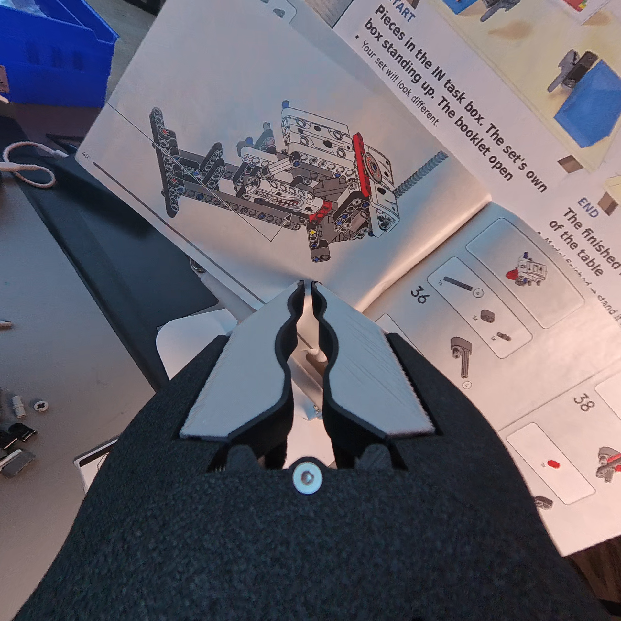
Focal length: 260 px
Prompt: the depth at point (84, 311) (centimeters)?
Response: 25.3 cm

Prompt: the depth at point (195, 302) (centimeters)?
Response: 32.4 cm

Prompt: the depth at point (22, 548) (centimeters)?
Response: 16.8 cm

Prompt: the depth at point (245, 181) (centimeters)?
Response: 14.3 cm

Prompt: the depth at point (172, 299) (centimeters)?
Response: 30.9 cm

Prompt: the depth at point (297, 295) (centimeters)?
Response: 12.3 cm

